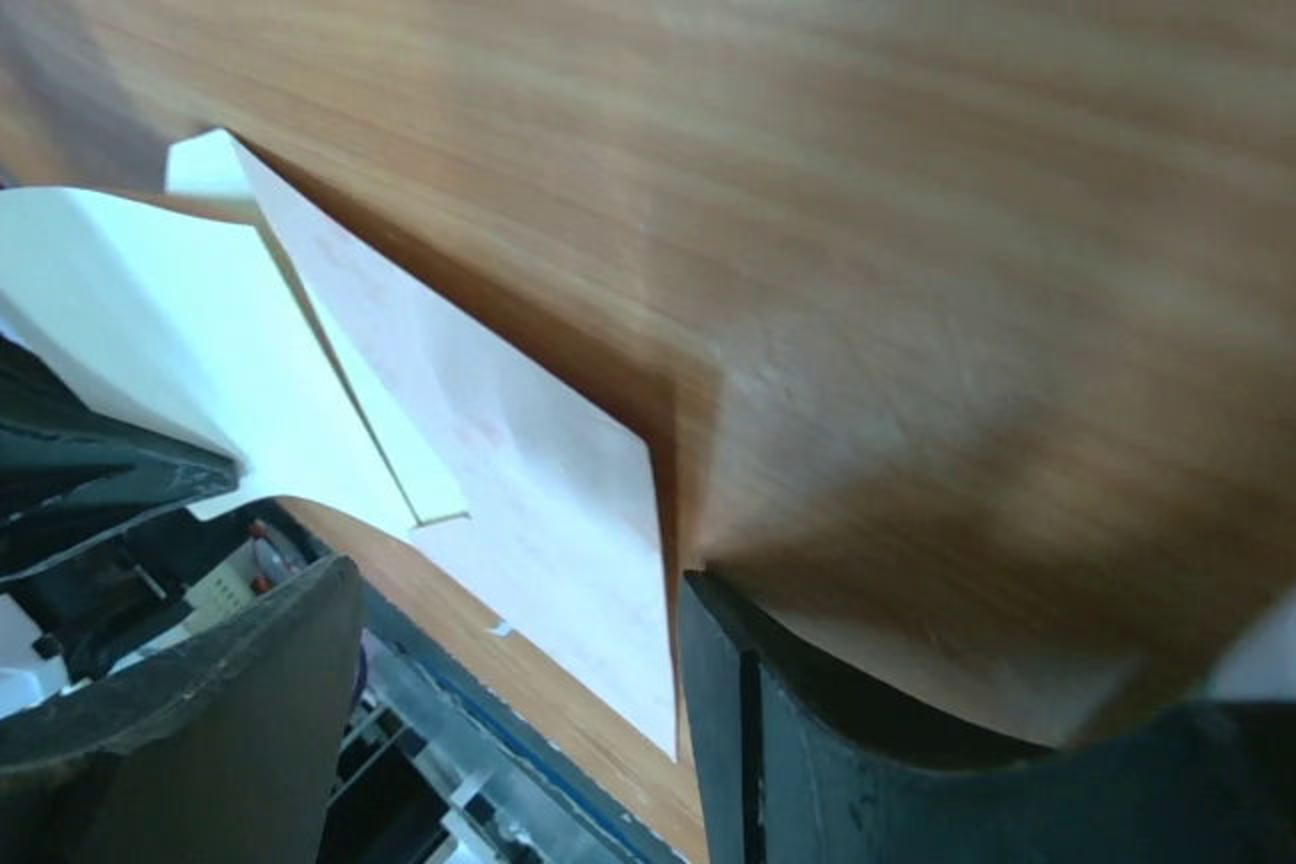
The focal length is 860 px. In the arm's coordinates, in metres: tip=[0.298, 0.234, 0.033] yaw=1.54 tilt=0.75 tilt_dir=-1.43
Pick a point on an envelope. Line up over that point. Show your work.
Envelope: at (553, 483)
Going straight down, the gripper lands at: (594, 502)
Error right in the picture ≈ -0.011 m
Error up in the picture ≈ -0.004 m
Picture right, in the arm's axes = (cos(yaw), sin(yaw)) = (cos(1.54), sin(1.54)) = (0.031, 1.000)
Picture up, in the arm's axes = (-sin(yaw), cos(yaw)) = (-1.000, 0.031)
Move = error right * picture right + error up * picture up = -0.011 * (0.031, 1.000) + (-0.004) * (-1.000, 0.031) = (0.004, -0.011) m
Target = tip + move = (0.298, 0.234) + (0.004, -0.011) = (0.302, 0.223) m
Distance to move = sqrt(0.004^2 + (-0.011)^2) = 0.012 m
Lined up before moving (within 0.02 m)? 0.012 < 0.02, so yes
